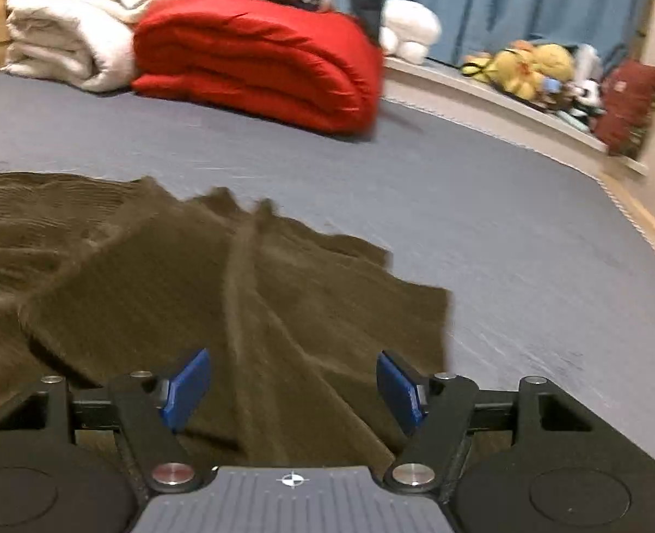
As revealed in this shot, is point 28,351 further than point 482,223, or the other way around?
point 482,223

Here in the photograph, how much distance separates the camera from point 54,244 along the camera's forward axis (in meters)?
0.33

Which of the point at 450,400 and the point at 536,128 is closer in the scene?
the point at 450,400

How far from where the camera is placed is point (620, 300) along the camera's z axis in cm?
53.9

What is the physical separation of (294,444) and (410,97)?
1.22 meters

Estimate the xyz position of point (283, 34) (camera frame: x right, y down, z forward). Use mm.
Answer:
(-78, -451, 691)

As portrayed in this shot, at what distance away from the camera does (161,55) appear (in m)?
0.78

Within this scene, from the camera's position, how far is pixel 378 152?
2.618 ft

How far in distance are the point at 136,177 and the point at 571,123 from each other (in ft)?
4.40

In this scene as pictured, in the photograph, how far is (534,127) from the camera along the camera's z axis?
3.841 ft

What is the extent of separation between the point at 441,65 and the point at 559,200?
2.894 feet

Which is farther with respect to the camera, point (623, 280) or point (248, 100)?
point (248, 100)

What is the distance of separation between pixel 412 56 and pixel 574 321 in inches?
41.29

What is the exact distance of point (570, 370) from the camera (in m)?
0.38

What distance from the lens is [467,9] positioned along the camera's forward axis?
1505 millimetres

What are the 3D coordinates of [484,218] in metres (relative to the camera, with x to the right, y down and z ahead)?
(0.269, -0.080, 0.653)

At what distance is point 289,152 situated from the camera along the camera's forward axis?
27.31 inches

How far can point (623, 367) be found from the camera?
15.87 inches

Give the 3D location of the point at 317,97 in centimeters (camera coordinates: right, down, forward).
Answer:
(-1.7, -34.1, 77.2)

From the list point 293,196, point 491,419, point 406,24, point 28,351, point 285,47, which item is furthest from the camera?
point 406,24

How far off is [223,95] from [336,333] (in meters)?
0.68

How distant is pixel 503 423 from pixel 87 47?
106.1 centimetres

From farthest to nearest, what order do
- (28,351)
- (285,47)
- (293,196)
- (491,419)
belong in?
(285,47) > (293,196) > (28,351) > (491,419)
